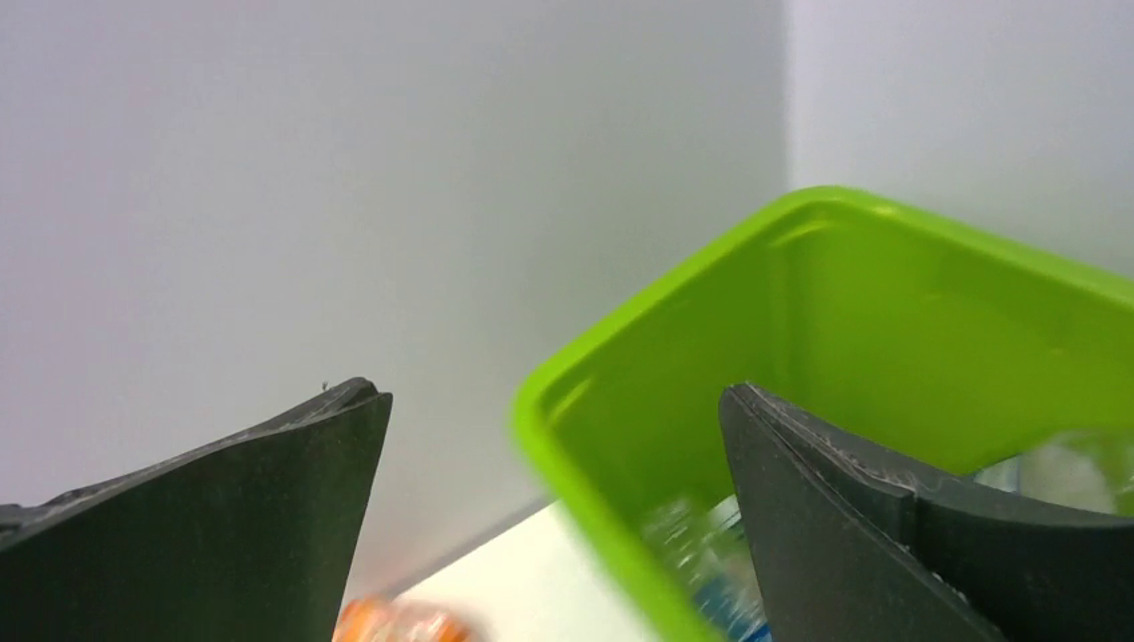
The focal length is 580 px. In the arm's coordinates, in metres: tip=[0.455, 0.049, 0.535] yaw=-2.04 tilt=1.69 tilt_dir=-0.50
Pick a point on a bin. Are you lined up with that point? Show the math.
Bin: pixel (939, 335)
Going straight down, the gripper lands at: (656, 618)
Error right in the image ≈ 0.201 m
Error up in the image ≈ 0.176 m
Image right, in the arm's axes = (cos(yaw), sin(yaw)) = (cos(-2.04), sin(-2.04)) = (-0.452, -0.892)
Image up, in the arm's axes = (-sin(yaw), cos(yaw)) = (0.892, -0.452)
Move = error right · image right + error up · image up = 0.201 · (-0.452, -0.892) + 0.176 · (0.892, -0.452) = (0.066, -0.259) m
Goal = tip + move = (0.455, 0.049) + (0.066, -0.259) = (0.521, -0.210) m
Distance to move = √(0.066² + (-0.259)²) = 0.267 m
Lined up (within 0.02 m)? 0.267 ≥ 0.02, so no
